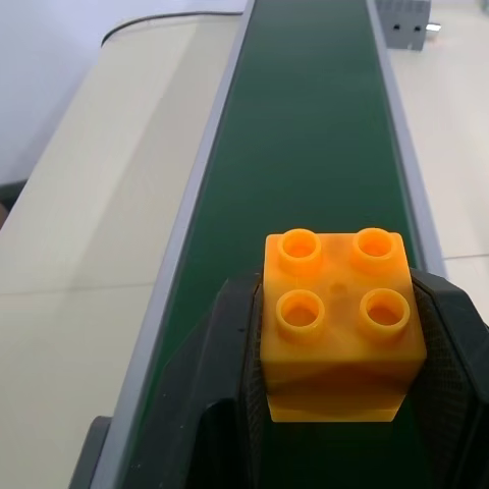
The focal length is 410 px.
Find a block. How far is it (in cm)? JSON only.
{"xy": [344, 354], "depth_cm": 7.3}
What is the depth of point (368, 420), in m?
0.092
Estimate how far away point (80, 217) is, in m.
0.264
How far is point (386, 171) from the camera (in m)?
0.152
